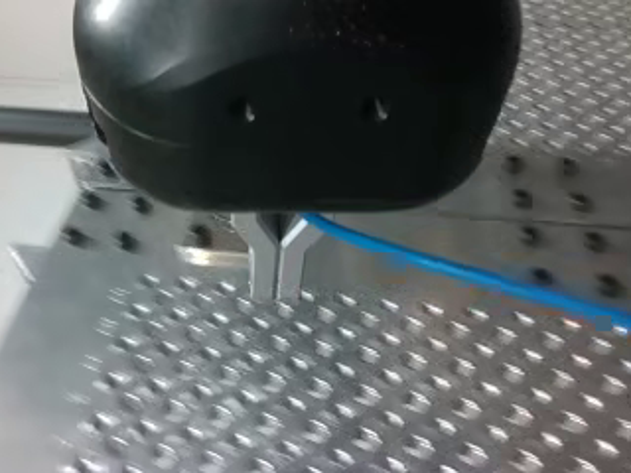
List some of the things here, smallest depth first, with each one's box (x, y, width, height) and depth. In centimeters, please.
black bolt: [597, 274, 28, 24]; 28.8 cm
black bolt: [530, 268, 24, 18]; 29.5 cm
black bolt: [584, 233, 23, 19]; 30.9 cm
black bolt: [521, 227, 21, 19]; 31.3 cm
black bolt: [189, 225, 24, 23]; 32.2 cm
black bolt: [570, 193, 24, 20]; 32.9 cm
black bolt: [114, 233, 24, 19]; 33.1 cm
black bolt: [513, 189, 19, 20]; 33.3 cm
black bolt: [61, 227, 28, 21]; 33.7 cm
black bolt: [560, 158, 20, 19]; 35.0 cm
black bolt: [132, 195, 20, 20]; 35.2 cm
black bolt: [503, 156, 22, 19]; 35.3 cm
black bolt: [81, 191, 24, 18]; 35.6 cm

